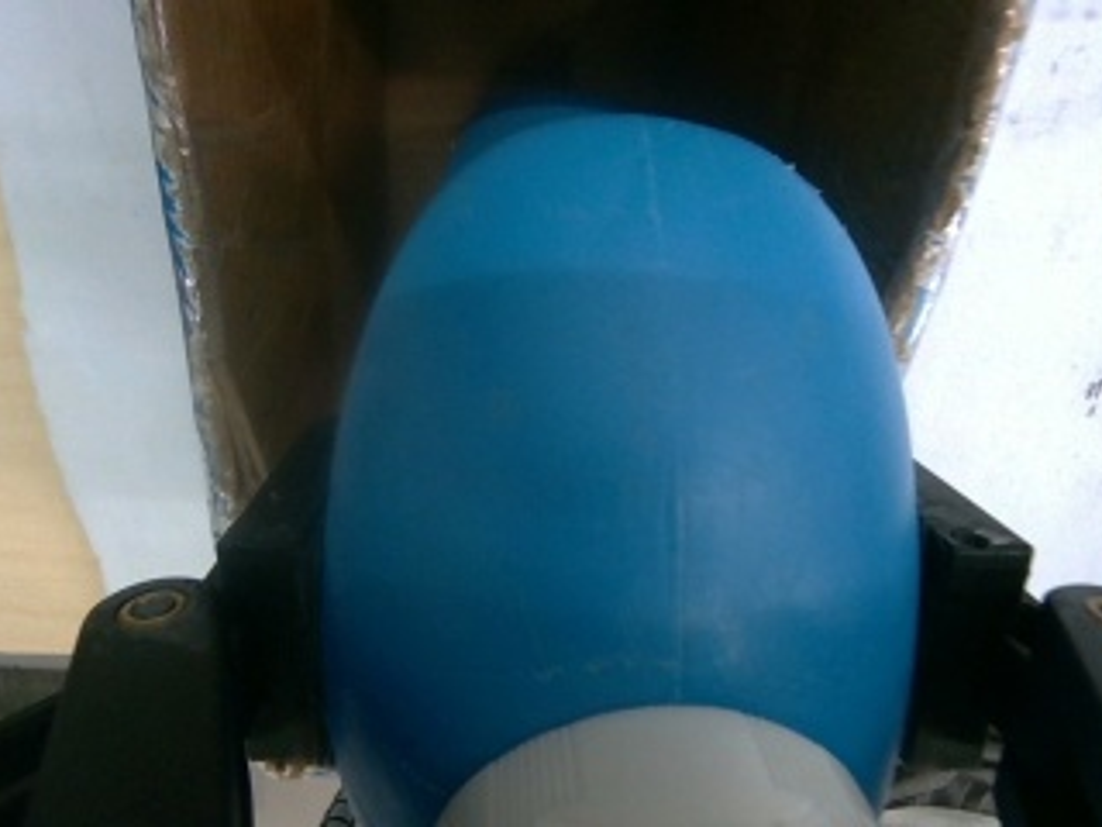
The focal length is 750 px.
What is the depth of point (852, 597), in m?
0.068
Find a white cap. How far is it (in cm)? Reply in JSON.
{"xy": [666, 766], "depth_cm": 5.5}
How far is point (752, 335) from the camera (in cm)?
7.0
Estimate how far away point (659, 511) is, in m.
0.065
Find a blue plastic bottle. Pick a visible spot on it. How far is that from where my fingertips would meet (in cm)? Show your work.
Where the fingertips would meet: pixel (570, 463), depth ≈ 11.4 cm
Blue plastic bottle: pixel (625, 511), depth ≈ 6.5 cm
Ahead = object depth - fingertip depth = 6.5 - 11.4 = -4.9 cm
Right of the fingertips ≈ 0.1 cm
Down from the fingertips ≈ 0.1 cm
Distance = √(ahead² + right² + down²) = √((-4.9)² + 0.1² + 0.1²) = 4.9 cm
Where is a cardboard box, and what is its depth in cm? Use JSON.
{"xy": [315, 94], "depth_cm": 15.0}
